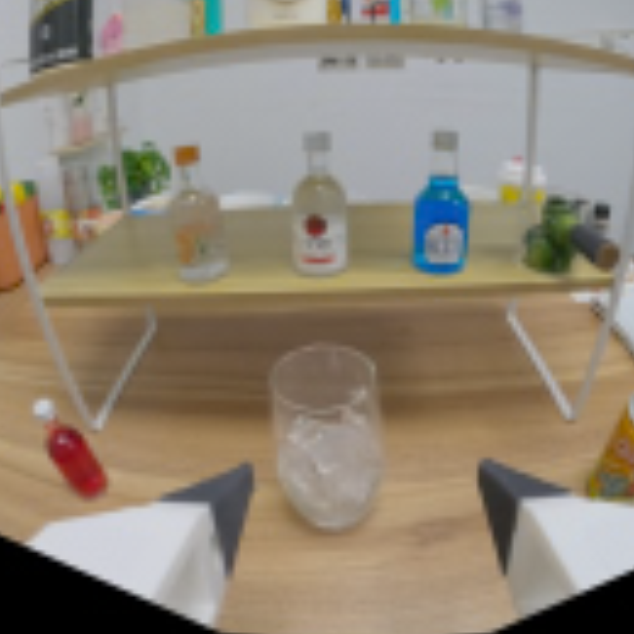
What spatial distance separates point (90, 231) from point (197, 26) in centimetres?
53.7

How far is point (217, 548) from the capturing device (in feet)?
0.323

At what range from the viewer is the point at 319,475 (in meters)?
0.247

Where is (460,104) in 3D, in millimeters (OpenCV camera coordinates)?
(691, -1025, 1804)

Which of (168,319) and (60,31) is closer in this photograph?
(60,31)

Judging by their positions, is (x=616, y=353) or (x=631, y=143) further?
(x=631, y=143)

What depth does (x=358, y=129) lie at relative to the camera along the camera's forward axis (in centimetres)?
189.9

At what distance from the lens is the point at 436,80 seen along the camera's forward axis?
5.737 ft

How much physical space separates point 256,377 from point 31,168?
4.103ft

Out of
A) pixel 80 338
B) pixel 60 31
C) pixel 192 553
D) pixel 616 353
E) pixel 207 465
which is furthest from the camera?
pixel 80 338

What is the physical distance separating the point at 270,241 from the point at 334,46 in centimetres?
17.9

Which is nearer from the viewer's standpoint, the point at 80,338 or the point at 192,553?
the point at 192,553

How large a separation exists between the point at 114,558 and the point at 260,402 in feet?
1.172

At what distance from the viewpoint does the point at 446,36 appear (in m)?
0.195

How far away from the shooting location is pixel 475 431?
0.366 meters

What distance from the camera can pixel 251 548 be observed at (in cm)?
28.2

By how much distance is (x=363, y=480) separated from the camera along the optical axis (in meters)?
0.255

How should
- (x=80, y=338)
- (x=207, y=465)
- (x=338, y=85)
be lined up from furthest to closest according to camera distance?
(x=338, y=85), (x=80, y=338), (x=207, y=465)

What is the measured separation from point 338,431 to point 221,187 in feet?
6.713

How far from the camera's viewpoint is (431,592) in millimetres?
238

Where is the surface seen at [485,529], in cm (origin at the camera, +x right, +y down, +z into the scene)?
(12.2, 16.6, 27.7)

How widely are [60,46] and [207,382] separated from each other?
35.8 centimetres

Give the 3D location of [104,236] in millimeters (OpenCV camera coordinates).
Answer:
(-230, -80, 413)
